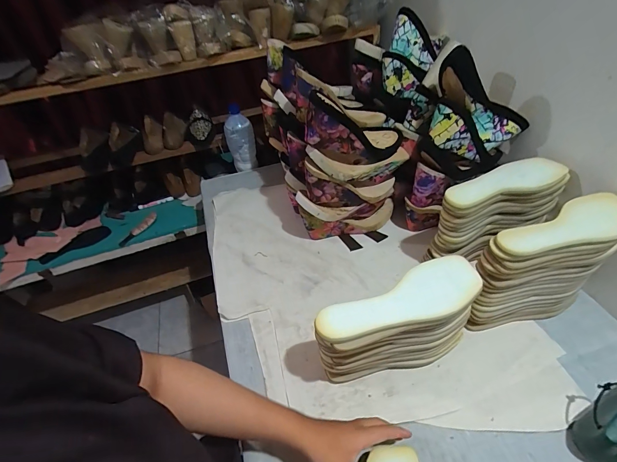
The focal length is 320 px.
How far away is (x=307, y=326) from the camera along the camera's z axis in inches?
23.77

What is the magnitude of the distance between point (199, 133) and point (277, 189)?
0.298 meters

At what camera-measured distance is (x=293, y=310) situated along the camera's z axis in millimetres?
626

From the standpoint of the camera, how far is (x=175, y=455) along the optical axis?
0.712 feet

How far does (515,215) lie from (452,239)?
0.134 m

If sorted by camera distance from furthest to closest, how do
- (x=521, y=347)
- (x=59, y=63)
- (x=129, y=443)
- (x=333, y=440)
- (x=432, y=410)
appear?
1. (x=59, y=63)
2. (x=521, y=347)
3. (x=432, y=410)
4. (x=333, y=440)
5. (x=129, y=443)

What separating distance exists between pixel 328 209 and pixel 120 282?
1.093 meters

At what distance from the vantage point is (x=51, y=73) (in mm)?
719

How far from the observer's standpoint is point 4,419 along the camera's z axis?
16.9 centimetres

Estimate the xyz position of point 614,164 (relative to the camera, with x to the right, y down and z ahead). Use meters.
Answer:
(0.504, -0.110, 0.526)

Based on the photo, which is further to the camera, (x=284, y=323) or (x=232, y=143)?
(x=232, y=143)

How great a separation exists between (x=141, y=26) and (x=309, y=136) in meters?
0.517

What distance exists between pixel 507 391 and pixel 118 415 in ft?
1.773

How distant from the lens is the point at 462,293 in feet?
1.390

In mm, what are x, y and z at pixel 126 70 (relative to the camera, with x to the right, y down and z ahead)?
(-427, -377, 750)

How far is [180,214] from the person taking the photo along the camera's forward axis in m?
1.088

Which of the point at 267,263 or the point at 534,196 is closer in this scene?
the point at 534,196

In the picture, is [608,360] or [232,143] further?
[232,143]

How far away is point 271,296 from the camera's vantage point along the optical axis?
652mm

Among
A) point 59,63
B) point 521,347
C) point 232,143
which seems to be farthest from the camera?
point 232,143

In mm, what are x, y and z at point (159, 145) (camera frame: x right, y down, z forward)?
(-443, -254, 949)

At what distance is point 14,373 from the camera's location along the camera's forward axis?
0.176m

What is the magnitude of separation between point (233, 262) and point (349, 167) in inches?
13.25
